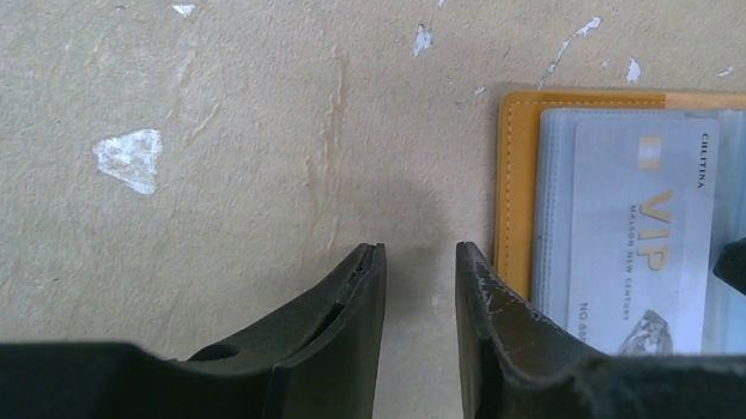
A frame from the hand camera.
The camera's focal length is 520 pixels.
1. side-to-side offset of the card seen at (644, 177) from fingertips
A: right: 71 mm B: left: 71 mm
A
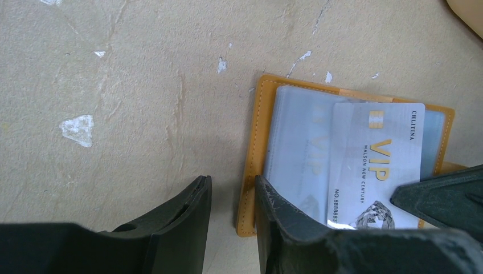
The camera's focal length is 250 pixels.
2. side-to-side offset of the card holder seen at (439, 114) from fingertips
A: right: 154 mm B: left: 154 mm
A
